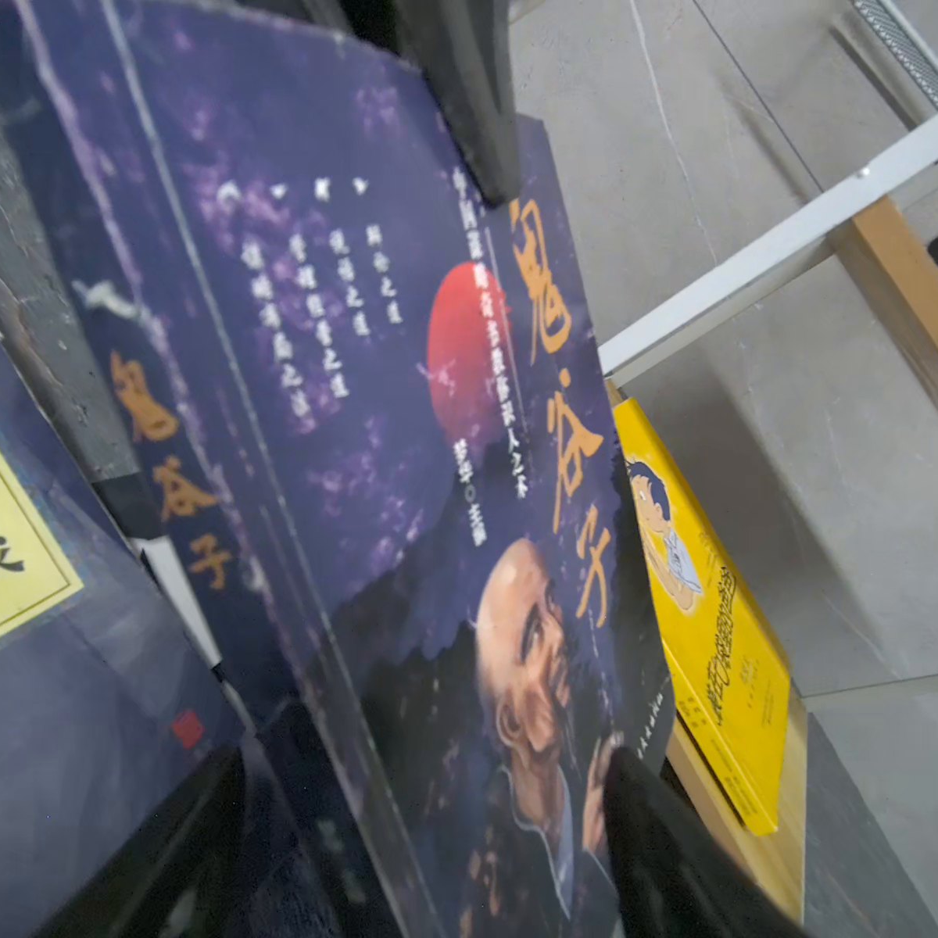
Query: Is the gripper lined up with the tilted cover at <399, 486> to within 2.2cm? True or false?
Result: False
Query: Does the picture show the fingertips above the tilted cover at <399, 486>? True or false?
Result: False
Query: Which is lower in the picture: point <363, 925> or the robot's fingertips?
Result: Point <363, 925>
